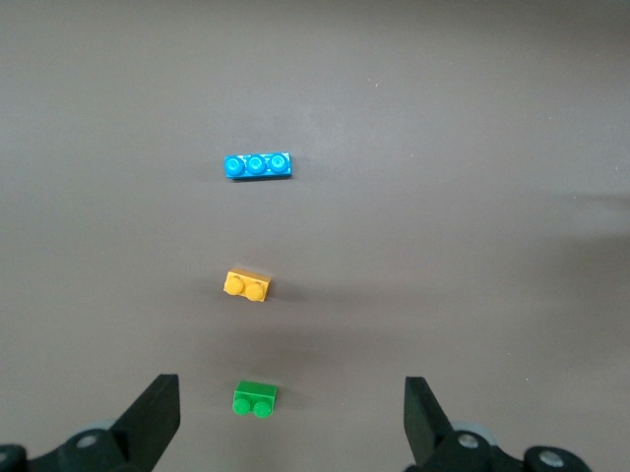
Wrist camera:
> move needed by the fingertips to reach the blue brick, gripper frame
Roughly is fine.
About 7 centimeters left, 13 centimeters up and 39 centimeters forward.
